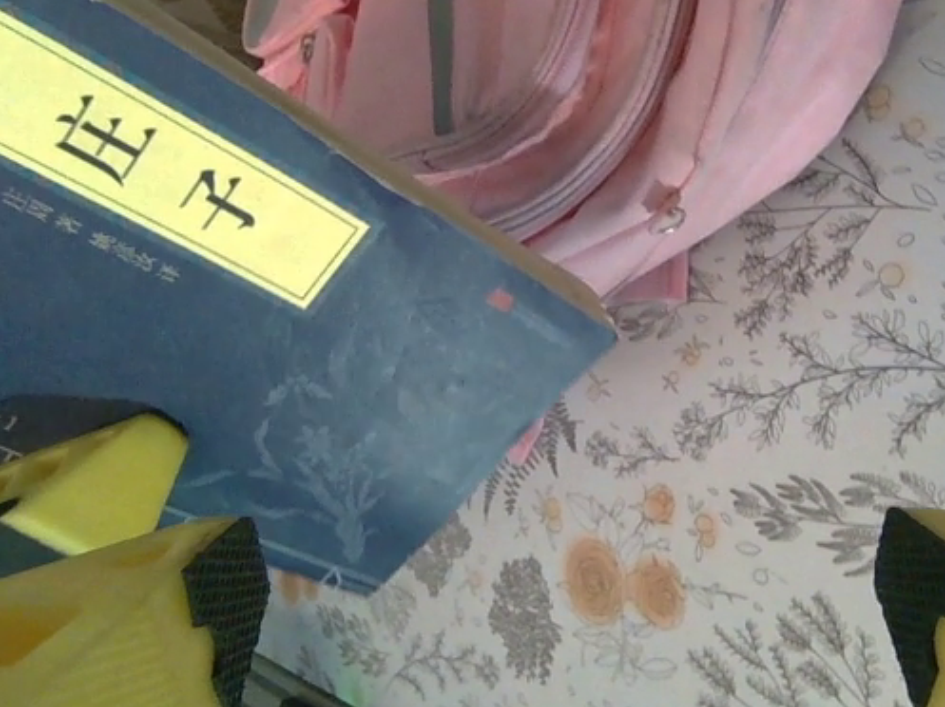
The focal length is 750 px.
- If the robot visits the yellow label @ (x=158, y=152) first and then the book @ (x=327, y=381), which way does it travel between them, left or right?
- Right
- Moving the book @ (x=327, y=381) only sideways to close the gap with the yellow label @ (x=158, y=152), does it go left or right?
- Left
